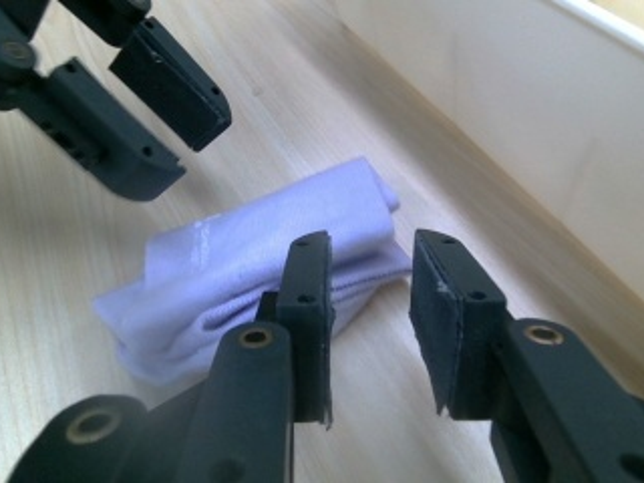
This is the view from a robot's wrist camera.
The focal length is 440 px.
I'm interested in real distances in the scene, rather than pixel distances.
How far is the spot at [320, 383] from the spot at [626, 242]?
Approximately 100 mm.
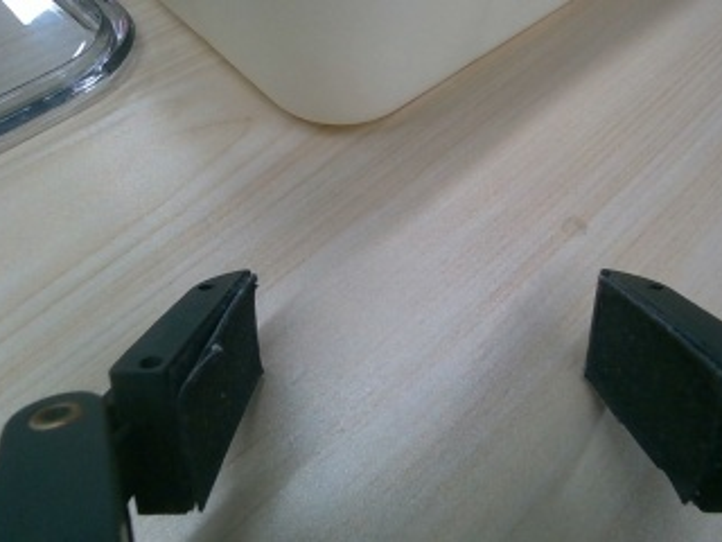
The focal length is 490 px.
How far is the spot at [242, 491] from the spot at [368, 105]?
Approximately 100 mm.
